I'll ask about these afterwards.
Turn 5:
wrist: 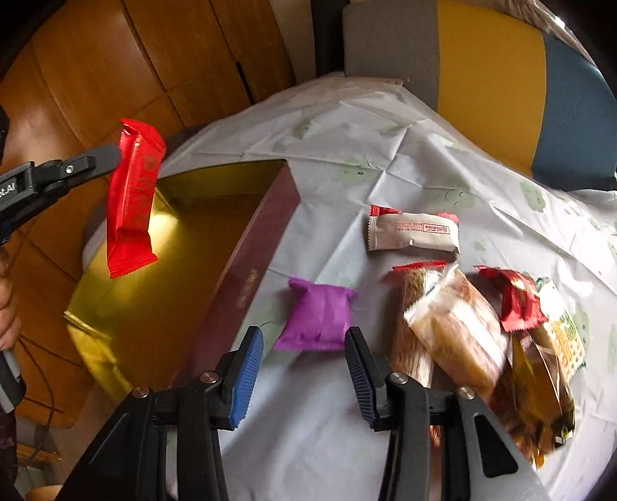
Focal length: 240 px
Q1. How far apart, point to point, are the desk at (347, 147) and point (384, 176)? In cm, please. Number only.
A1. 8.7

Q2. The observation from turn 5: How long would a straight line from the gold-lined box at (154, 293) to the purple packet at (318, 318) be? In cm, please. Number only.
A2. 20.6

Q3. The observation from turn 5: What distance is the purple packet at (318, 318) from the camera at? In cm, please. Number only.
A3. 15.6

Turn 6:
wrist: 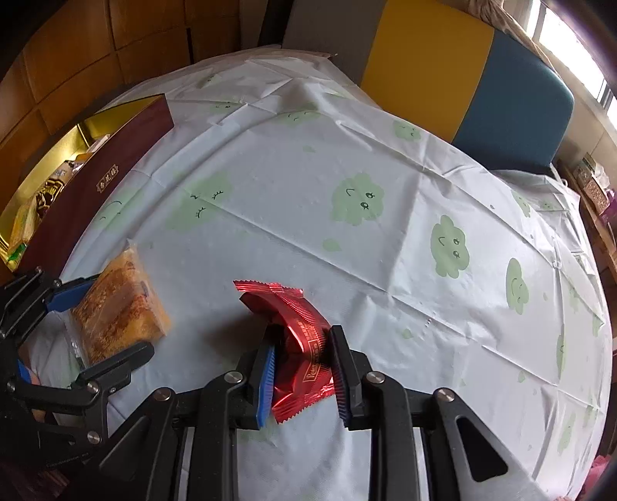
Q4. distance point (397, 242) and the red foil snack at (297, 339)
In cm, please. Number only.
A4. 12.2

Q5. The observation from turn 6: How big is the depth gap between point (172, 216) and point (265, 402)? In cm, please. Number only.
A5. 9.6

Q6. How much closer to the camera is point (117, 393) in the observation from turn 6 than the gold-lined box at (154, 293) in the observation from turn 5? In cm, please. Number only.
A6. 13.8

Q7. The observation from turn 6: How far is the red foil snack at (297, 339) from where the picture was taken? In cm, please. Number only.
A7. 9.8

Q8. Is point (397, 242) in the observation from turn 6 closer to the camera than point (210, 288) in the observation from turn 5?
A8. yes

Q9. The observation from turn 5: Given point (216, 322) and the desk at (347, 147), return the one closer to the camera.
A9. point (216, 322)

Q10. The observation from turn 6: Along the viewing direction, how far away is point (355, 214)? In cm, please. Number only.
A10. 18.6

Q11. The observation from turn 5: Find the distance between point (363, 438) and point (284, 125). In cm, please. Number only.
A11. 47.1

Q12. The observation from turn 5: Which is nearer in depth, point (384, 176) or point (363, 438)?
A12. point (363, 438)

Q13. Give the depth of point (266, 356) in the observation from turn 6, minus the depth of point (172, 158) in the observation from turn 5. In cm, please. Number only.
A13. -38.9

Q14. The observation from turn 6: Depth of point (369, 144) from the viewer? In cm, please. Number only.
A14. 23.2

